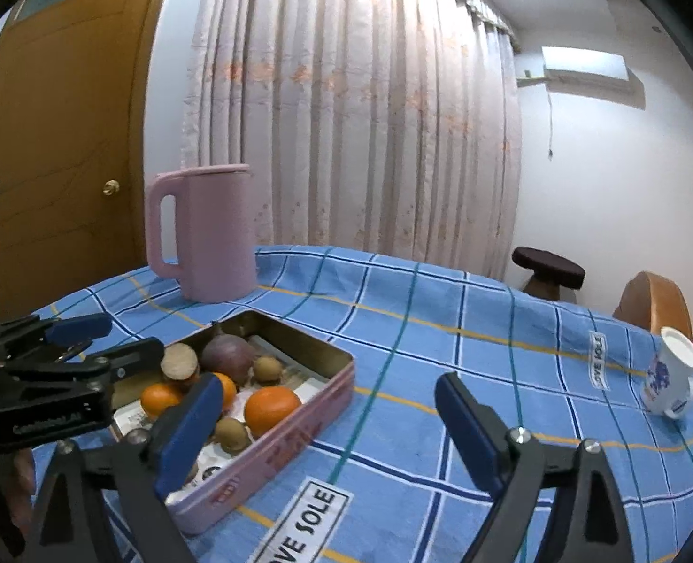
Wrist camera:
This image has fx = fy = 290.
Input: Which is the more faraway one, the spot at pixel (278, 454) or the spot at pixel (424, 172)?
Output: spot at pixel (424, 172)
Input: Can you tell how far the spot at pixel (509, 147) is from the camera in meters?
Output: 1.92
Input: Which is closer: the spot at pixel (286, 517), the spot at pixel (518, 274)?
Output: spot at pixel (286, 517)
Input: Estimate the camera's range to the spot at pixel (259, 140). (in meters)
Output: 0.95
